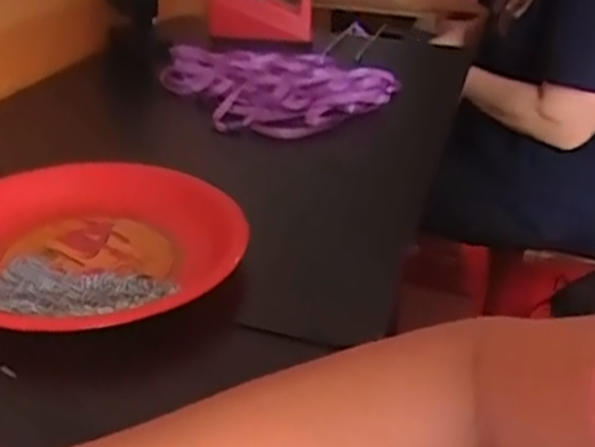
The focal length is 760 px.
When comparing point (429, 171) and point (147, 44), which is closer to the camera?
point (147, 44)

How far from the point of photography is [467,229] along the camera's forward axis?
49.24 inches

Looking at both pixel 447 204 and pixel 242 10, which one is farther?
pixel 447 204

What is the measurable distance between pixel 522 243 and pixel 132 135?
63.6cm

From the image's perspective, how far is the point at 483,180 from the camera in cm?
118.0

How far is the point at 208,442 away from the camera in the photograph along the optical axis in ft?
0.95

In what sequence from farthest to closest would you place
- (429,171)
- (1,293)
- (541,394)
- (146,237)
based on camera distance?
(429,171) → (146,237) → (1,293) → (541,394)

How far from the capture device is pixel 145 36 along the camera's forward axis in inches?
41.05

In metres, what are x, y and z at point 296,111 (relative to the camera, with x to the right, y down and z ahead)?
(-0.002, -0.121, 0.824)

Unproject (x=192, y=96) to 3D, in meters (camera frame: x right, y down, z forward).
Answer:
(-0.120, -0.146, 0.866)

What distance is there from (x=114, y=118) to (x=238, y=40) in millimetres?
226

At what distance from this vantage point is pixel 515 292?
4.428 feet

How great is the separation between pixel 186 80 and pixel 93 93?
0.928 feet

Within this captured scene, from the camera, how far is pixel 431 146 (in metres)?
1.15

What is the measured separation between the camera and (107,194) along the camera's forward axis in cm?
61.3

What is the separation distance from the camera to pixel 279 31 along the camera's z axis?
1.07m

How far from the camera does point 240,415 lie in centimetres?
29.9

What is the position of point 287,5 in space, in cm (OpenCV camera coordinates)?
(-1.4, -30.0, 104.4)

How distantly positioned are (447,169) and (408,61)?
0.821 feet

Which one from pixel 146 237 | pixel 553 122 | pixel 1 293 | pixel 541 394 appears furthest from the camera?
pixel 553 122

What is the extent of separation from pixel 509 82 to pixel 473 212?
23.0 cm

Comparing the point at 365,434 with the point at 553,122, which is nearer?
the point at 365,434
